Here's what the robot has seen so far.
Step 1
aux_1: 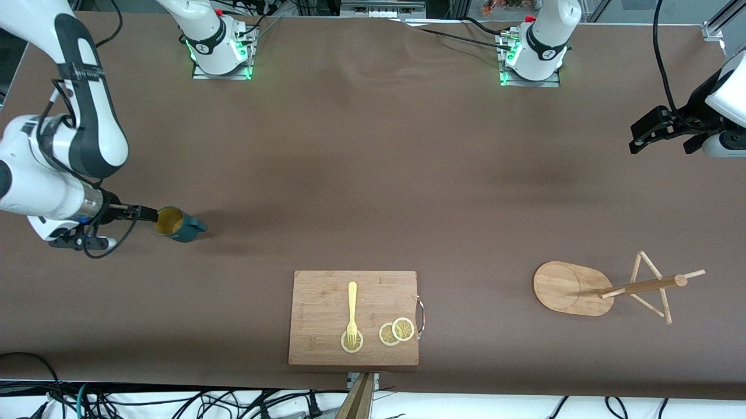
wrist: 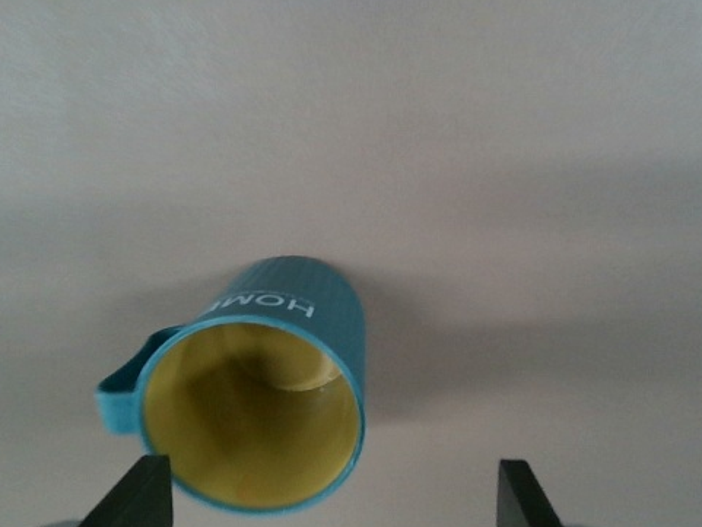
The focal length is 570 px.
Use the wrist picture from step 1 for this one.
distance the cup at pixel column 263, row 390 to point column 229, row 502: 85 mm
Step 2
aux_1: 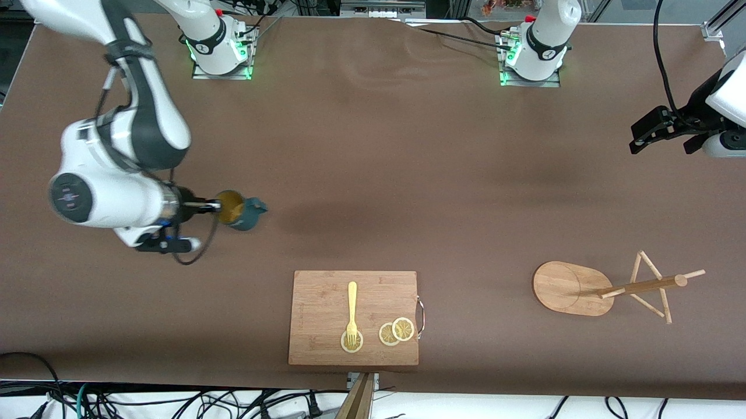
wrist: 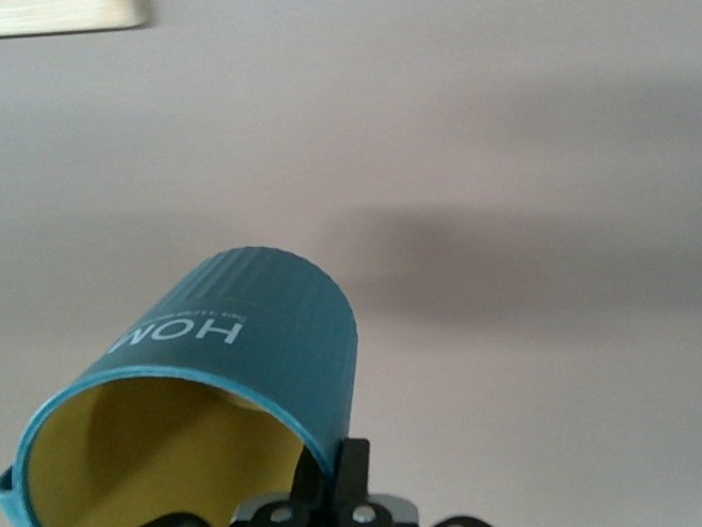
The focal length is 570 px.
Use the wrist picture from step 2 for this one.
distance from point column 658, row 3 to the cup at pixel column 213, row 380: 282 mm
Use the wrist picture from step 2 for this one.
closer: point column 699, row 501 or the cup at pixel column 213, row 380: the cup at pixel column 213, row 380
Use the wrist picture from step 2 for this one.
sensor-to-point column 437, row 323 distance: 365 mm
